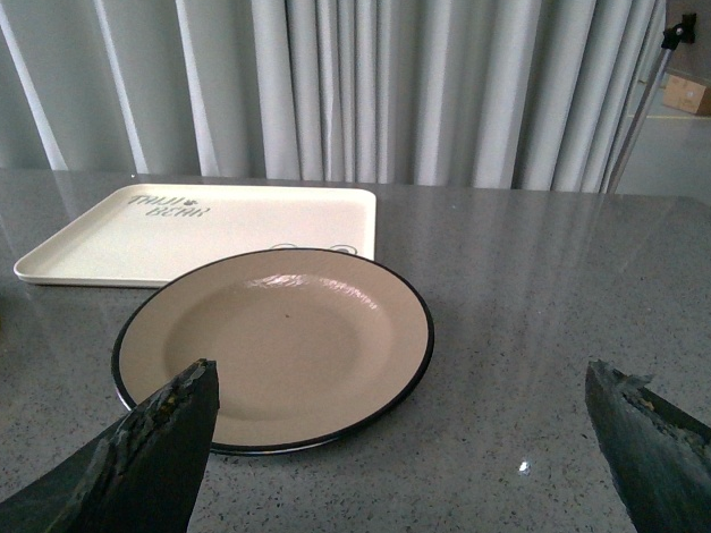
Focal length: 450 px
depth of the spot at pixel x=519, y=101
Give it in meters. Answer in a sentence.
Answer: The z-distance from the camera to the spot at pixel x=519, y=101 is 0.645 meters.
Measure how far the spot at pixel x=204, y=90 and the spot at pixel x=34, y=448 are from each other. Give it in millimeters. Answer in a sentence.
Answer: The actual distance between the spot at pixel x=204, y=90 and the spot at pixel x=34, y=448 is close to 544 millimeters.
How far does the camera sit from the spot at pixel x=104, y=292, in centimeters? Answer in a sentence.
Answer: From where the picture was taken, the spot at pixel x=104, y=292 is about 44.5 centimeters away.
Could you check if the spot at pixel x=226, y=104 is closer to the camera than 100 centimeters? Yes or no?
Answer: yes
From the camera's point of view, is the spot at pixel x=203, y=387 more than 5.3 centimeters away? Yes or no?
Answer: yes
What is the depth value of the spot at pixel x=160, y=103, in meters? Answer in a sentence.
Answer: The camera sees the spot at pixel x=160, y=103 at a depth of 0.718 meters.
